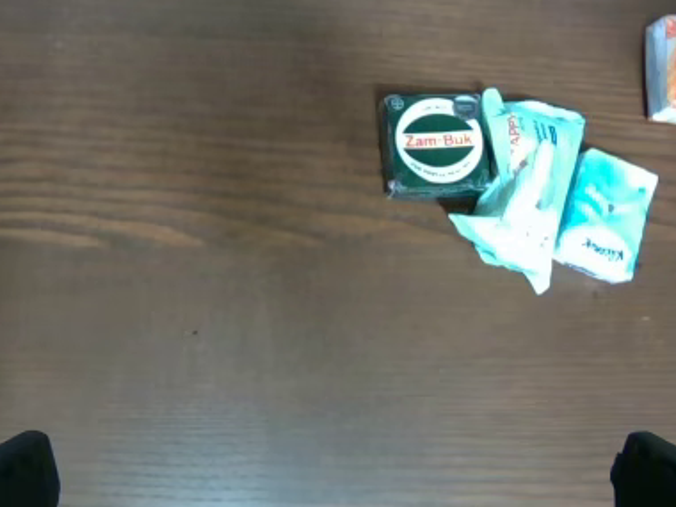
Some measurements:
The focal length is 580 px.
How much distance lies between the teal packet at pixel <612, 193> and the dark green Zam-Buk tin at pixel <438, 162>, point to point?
4 inches

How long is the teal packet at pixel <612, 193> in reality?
3 inches

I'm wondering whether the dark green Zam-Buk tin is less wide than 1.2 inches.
no

